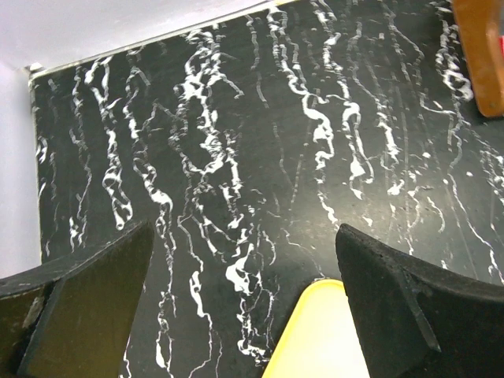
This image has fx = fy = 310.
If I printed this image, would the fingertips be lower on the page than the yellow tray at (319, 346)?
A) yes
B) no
B
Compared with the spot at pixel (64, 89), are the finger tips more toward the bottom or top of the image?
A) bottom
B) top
A
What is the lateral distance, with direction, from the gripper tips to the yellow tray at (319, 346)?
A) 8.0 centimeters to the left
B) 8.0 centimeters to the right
B
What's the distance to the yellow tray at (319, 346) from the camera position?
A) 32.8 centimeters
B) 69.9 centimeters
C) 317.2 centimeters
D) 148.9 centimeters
A
